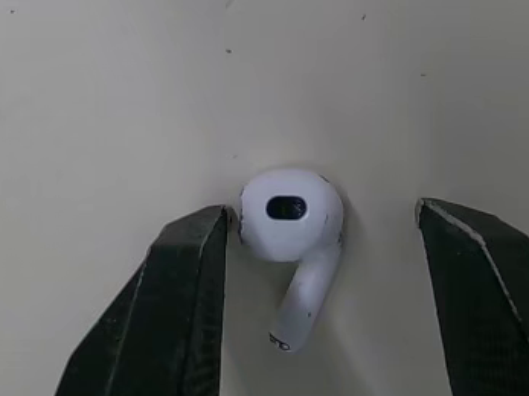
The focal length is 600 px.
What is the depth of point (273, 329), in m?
0.100
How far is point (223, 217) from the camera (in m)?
0.089
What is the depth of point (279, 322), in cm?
9.9
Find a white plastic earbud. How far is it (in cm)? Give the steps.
Position in the image: (293, 212)
Opposite edges: (292, 169), (292, 351)
Apparent size = 351 − 169 = 182 px
Real size ≈ 3.0 cm
Distance from the camera = focal length × real size / apparent size = 600 × 3.0 / 182 = 9.9 cm
